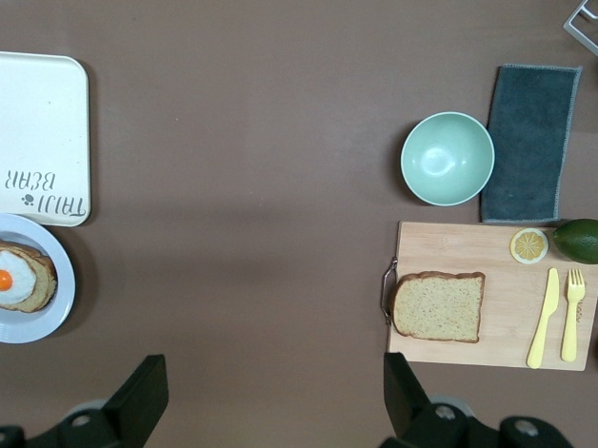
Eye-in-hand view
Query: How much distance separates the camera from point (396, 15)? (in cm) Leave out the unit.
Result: 54.0
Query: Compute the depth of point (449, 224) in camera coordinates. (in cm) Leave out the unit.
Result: 57.8
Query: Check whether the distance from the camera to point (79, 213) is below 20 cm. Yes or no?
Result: No.
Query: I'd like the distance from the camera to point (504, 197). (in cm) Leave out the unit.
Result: 57.5
